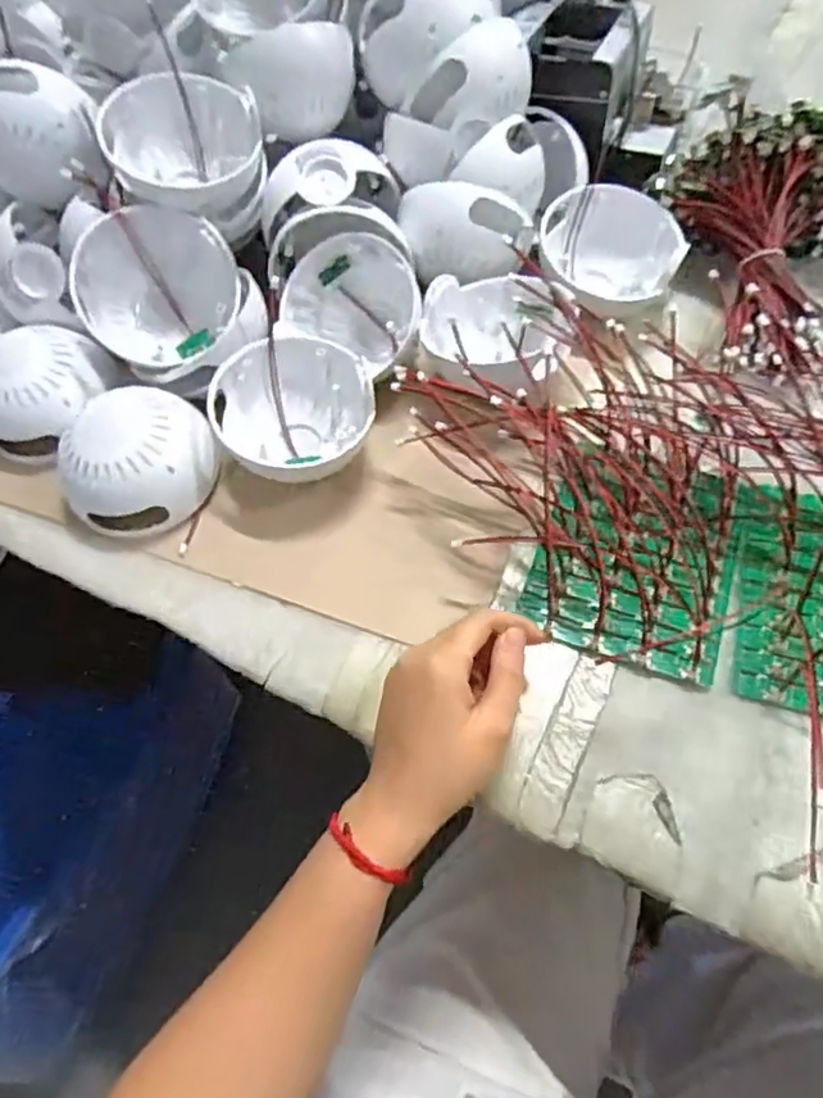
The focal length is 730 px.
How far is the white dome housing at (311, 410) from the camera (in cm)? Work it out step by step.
Opposite edges: (206, 408), (375, 408)
True size ~ 12.5 cm
Apparent size = 375 - 206 = 169 px
Distance = focal length * true size / apparent size = 730 * 12.5 / 169 = 54.0 cm
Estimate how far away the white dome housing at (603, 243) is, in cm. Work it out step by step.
Opposite edges: (538, 250), (689, 250)
True size ~ 12.5 cm
Apparent size = 689 - 538 = 151 px
Distance = focal length * true size / apparent size = 730 * 12.5 / 151 = 60.4 cm
